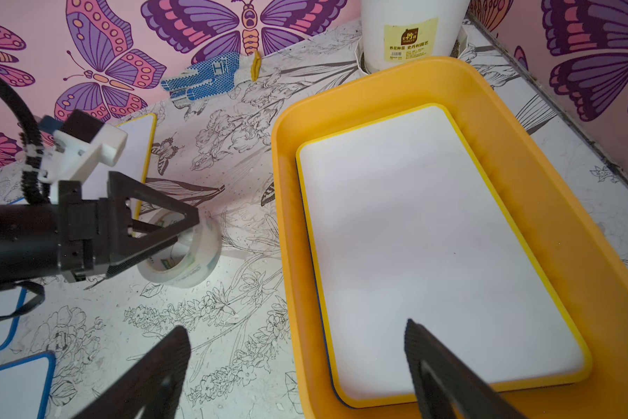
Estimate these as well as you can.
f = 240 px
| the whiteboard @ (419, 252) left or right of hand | right |
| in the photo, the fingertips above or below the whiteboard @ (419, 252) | below |
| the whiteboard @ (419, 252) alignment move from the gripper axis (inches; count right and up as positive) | 5.5, -3.1 |
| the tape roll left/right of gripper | left |
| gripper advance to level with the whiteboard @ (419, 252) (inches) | 6.2 |
